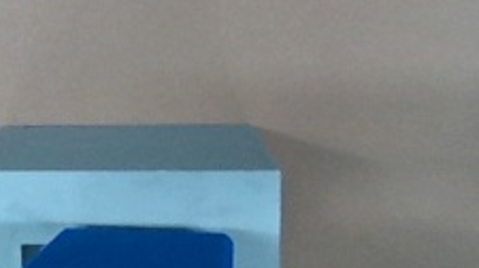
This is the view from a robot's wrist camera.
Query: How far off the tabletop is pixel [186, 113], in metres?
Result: 0.000 m
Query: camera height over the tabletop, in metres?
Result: 0.292 m
